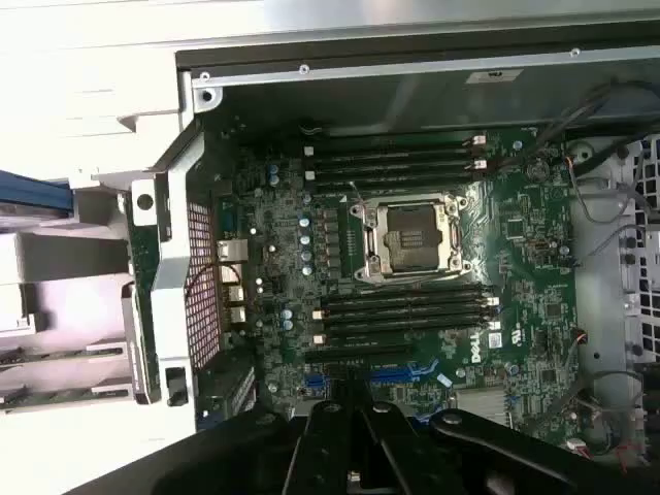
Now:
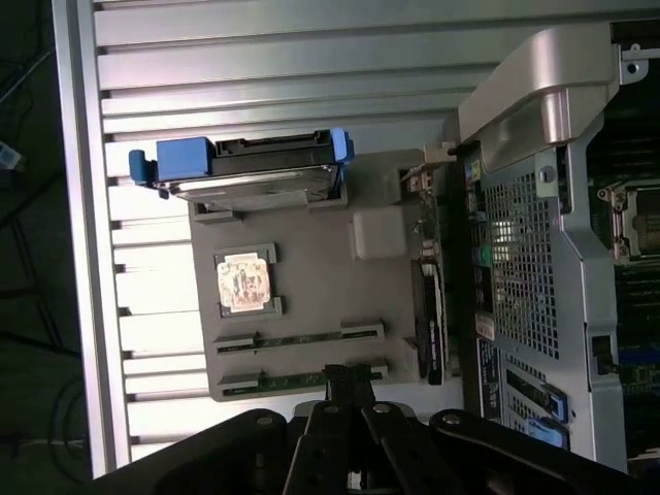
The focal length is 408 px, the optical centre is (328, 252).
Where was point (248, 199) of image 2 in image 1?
out of view
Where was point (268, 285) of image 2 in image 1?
[22, 302]
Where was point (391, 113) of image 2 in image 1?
hidden
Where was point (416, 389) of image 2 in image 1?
hidden
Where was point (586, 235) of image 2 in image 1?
[178, 264]
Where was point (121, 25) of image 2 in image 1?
out of view
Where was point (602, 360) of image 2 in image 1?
[178, 392]
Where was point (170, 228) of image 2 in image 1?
out of view
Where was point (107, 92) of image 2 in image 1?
out of view
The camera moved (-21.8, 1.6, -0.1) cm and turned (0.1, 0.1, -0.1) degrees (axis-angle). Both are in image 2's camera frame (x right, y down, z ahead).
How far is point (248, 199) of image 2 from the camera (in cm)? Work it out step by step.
In image 1: out of view, so can't triangulate
Depth ≈ 27.3 cm
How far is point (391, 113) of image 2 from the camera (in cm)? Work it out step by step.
In image 1: hidden, so can't triangulate
Depth ≈ 36.8 cm
